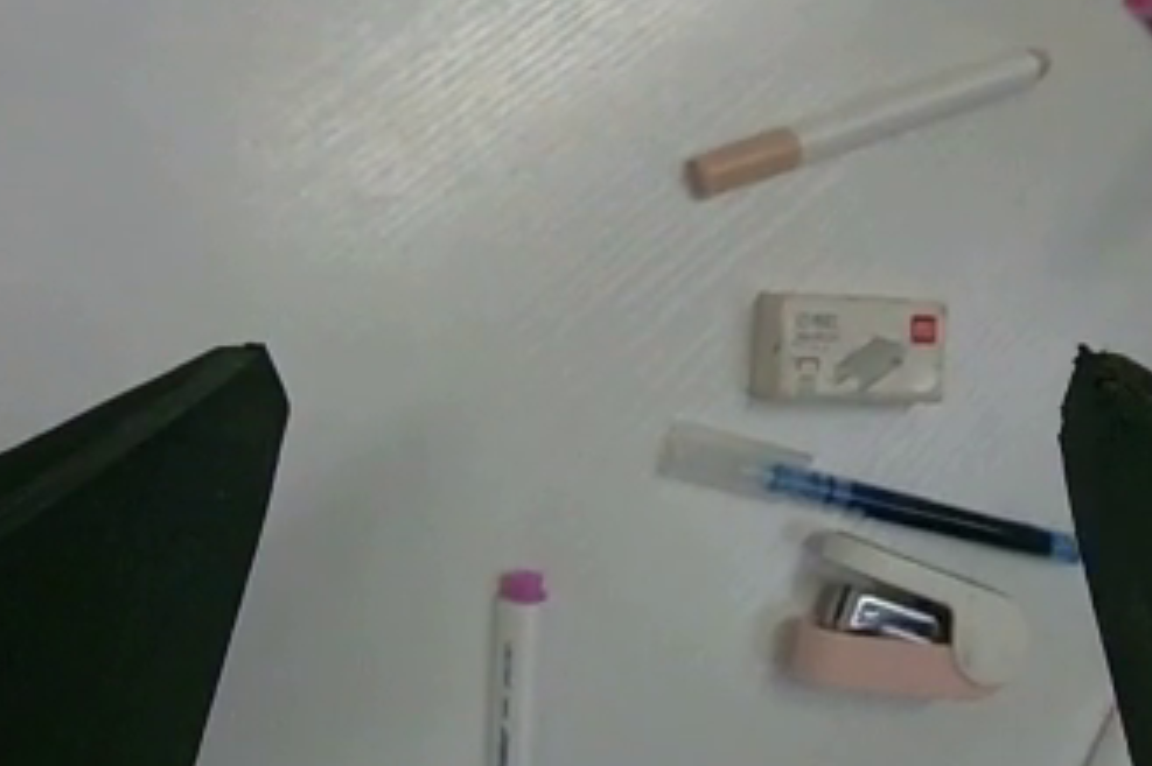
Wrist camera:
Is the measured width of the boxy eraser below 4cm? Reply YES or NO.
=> YES.
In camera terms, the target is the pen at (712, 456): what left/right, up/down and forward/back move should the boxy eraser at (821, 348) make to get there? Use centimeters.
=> Left: 3cm, down: 3cm, back: 0cm.
